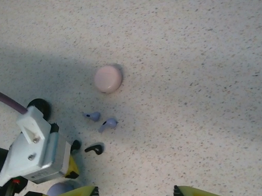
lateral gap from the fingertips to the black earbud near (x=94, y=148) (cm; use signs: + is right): -6
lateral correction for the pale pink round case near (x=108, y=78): left
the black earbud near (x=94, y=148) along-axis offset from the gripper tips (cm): 20
